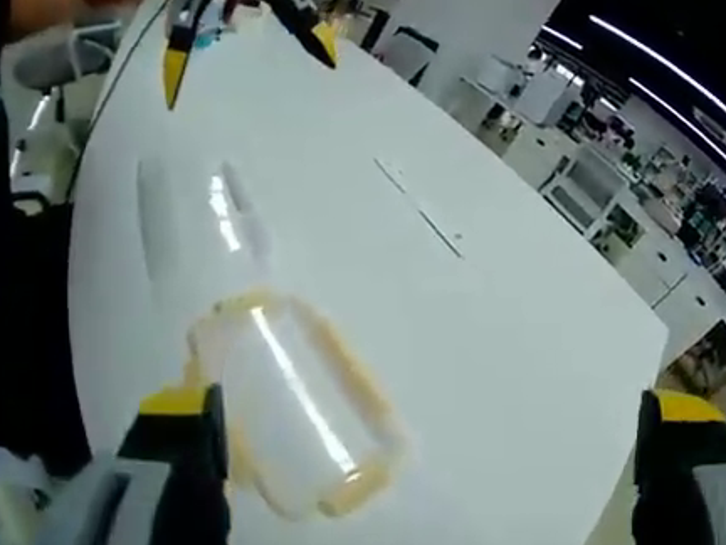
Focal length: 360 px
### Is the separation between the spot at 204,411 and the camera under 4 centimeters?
No.

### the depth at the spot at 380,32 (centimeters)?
Depth: 341 centimeters.

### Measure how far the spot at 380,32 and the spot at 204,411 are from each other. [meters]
Straight line: 4.34 meters.

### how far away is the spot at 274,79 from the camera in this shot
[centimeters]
84 centimeters, roughly.

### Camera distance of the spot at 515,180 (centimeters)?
102 centimeters from the camera.

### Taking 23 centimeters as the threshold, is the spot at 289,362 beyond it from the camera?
Yes.

